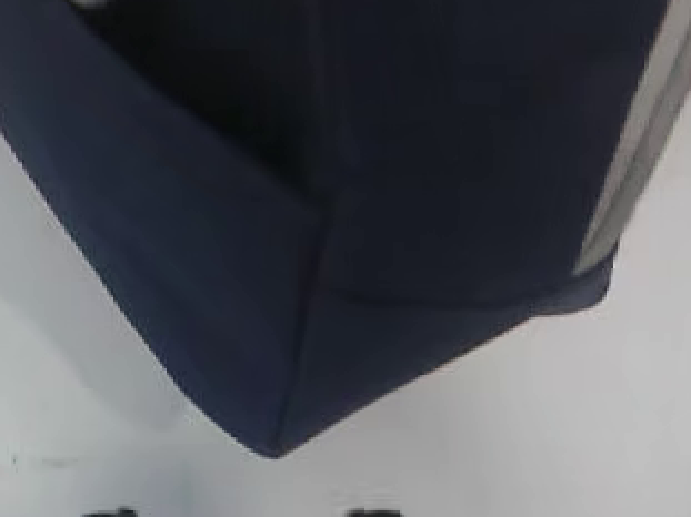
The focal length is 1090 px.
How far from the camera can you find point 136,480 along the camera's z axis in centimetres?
32.5

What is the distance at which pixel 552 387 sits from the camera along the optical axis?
0.360 m

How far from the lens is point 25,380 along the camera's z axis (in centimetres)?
33.0

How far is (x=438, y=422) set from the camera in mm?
349

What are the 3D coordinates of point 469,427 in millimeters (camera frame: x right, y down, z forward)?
(39, 54, 350)

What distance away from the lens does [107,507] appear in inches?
12.65

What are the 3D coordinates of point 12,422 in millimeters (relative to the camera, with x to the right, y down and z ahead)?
(-102, 50, 325)

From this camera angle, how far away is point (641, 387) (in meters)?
0.366

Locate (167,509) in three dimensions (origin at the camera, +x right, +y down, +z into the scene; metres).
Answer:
(-0.053, 0.076, 0.324)

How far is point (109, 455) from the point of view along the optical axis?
1.072 ft

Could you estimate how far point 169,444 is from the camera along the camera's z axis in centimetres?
33.1

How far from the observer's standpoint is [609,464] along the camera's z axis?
354 millimetres
